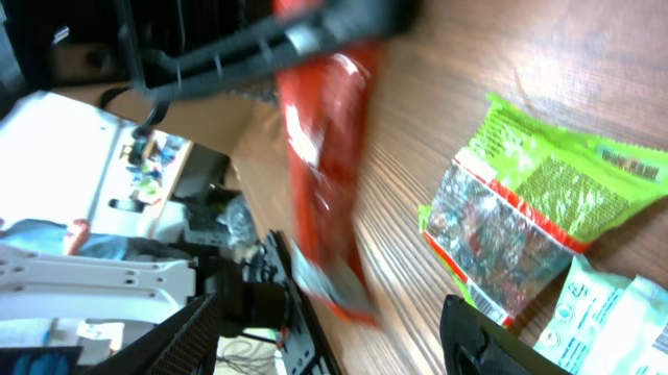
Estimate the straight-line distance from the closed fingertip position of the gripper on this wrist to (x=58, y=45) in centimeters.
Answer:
10.8

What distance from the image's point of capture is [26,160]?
2.139 meters

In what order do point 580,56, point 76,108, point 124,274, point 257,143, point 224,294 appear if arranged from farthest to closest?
point 76,108 → point 257,143 → point 224,294 → point 124,274 → point 580,56

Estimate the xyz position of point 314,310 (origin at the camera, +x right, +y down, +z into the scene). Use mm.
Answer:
(-22, 173, 470)

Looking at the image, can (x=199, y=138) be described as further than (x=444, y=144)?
Yes

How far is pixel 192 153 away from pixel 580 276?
2.289m

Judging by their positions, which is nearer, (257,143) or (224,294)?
(224,294)

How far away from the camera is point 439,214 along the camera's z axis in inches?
11.95

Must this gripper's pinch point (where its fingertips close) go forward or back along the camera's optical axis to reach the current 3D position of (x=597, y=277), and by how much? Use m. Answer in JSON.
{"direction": "forward", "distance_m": 0.118}

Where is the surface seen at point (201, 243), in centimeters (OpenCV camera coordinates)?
(-92.4, 40.7, 242.4)

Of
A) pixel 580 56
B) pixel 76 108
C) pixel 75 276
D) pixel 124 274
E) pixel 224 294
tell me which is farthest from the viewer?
pixel 76 108

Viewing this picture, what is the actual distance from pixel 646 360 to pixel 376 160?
314mm

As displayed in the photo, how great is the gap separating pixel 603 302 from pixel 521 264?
0.054 m

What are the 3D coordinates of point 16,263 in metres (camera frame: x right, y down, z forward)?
(-0.286, 0.070, 0.305)

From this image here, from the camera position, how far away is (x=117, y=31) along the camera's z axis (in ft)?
0.343

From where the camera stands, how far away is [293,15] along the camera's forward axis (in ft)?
0.221

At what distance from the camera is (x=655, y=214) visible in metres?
0.216

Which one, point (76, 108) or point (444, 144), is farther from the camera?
point (76, 108)

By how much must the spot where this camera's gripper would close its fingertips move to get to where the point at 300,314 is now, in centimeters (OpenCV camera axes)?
(-4.1, 13.6, 35.7)

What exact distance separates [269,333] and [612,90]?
0.453 m

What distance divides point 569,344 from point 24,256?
0.448m

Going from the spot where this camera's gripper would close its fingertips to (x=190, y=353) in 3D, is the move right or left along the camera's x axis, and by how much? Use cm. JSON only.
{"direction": "left", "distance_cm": 3.1}

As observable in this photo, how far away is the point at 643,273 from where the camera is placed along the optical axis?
214 millimetres

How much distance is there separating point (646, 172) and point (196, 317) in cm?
27.0

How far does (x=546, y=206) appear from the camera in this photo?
0.244 m

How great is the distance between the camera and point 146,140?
2046 mm

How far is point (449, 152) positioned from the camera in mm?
357
